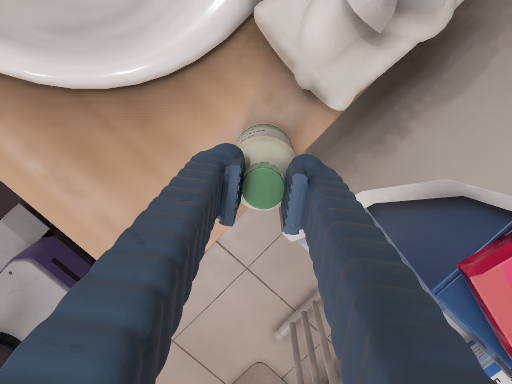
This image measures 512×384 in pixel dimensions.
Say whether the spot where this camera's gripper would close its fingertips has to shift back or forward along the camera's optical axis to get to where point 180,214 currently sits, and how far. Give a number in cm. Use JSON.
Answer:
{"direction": "back", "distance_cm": 12.9}

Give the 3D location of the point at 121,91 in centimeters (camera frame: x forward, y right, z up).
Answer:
(44.1, -12.8, 9.6)

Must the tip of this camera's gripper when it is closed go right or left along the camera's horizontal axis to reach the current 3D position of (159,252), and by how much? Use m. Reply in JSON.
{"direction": "left", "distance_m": 0.033}

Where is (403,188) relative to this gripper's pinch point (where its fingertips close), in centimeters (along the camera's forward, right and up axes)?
(4.0, 10.4, -0.1)

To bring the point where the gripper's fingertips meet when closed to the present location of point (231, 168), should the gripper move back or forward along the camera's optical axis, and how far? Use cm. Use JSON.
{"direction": "back", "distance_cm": 3.6}

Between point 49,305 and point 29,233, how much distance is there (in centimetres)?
21.1

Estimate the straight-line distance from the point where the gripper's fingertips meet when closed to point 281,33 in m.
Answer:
0.141

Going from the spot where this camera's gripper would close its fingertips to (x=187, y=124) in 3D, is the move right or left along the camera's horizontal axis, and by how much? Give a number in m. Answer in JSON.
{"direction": "left", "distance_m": 0.071}

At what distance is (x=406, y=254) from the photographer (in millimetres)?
316

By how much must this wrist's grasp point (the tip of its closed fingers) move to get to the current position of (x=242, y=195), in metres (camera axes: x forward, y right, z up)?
(0.023, -0.014, -0.006)

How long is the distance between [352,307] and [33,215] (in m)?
1.275

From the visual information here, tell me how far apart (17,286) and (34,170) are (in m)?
0.800

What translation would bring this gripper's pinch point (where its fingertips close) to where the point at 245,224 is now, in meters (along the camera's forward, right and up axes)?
(1.029, -0.035, -0.096)

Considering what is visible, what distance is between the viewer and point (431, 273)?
0.278 m

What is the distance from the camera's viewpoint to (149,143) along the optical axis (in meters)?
0.453

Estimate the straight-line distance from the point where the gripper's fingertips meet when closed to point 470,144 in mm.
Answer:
138

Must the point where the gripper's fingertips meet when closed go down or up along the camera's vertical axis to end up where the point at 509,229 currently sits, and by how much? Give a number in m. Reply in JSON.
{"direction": "down", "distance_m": 0.024}

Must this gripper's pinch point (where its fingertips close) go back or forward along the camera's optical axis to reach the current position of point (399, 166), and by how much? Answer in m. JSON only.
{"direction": "forward", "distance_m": 0.070}

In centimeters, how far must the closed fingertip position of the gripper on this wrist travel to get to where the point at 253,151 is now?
3.1

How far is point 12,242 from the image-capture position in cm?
121.7
